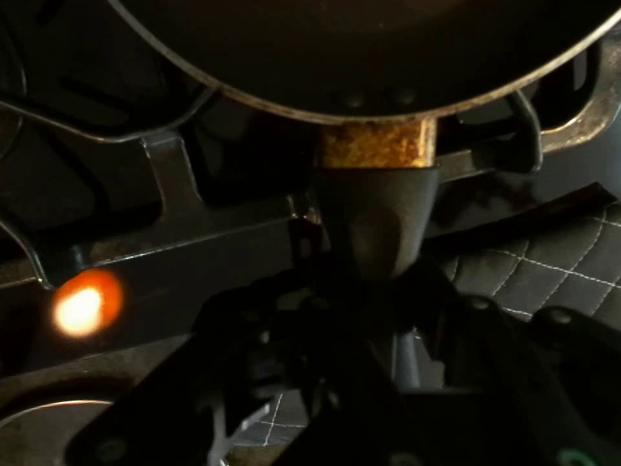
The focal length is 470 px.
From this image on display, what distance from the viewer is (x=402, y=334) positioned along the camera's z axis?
15.9cm

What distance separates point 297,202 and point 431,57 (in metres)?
0.10

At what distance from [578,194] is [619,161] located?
0.090 ft

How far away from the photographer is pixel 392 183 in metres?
0.16

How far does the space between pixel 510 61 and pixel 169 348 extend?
245mm

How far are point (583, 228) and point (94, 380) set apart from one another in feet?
1.01

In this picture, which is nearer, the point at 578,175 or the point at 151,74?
the point at 151,74

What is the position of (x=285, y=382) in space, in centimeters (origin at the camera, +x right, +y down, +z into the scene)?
(-0.7, 3.9, 12.2)

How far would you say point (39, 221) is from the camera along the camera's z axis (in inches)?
10.24

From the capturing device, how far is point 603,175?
11.07 inches

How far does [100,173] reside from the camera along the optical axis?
0.843ft

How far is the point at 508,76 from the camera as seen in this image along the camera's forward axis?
0.15m

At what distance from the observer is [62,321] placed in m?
0.28

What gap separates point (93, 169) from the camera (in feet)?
0.84

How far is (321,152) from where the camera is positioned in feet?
0.55

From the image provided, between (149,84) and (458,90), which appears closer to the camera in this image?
(458,90)

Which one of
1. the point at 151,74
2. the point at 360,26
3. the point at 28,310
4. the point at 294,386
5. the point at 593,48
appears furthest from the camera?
the point at 28,310

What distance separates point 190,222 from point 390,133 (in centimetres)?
12.0

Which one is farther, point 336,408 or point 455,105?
point 455,105

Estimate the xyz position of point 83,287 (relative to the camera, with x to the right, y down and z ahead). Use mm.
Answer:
(-135, 33, 275)

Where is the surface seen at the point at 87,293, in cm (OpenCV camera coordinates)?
(-13.3, 3.6, 27.6)

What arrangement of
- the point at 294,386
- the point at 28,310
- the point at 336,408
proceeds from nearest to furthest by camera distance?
the point at 336,408 → the point at 294,386 → the point at 28,310

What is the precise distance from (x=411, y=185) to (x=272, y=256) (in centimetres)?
13.4
